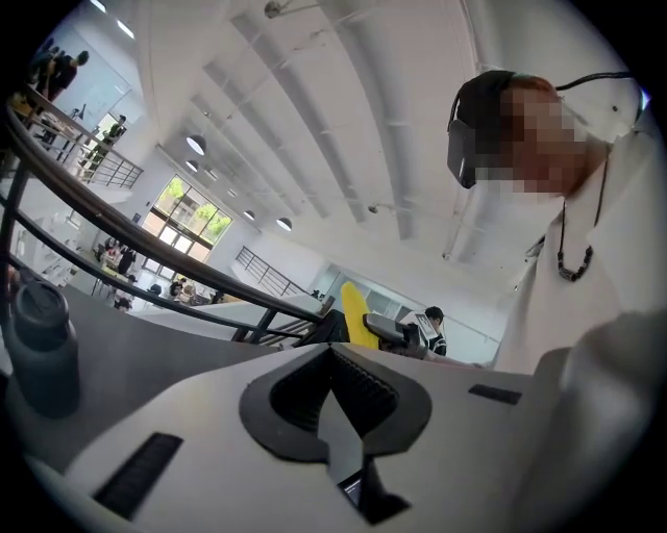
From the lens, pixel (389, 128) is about 161.7 cm away.
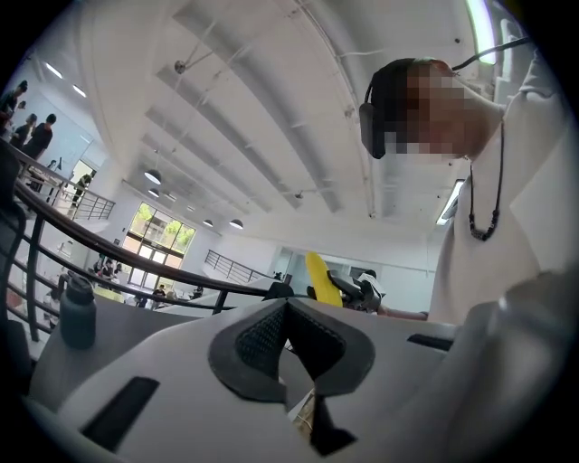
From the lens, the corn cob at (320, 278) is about 28.1 cm away.
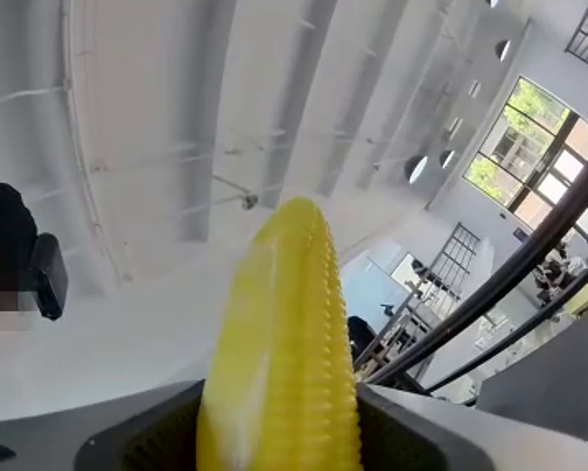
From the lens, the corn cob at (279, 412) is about 6.2 cm away.
